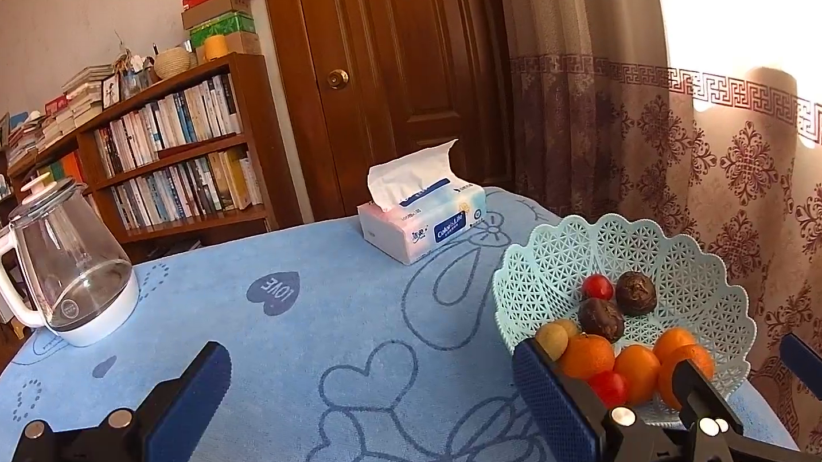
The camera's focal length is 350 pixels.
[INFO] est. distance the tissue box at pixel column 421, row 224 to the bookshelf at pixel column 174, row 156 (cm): 106.5
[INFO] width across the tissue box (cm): 13.1
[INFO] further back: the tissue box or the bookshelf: bookshelf
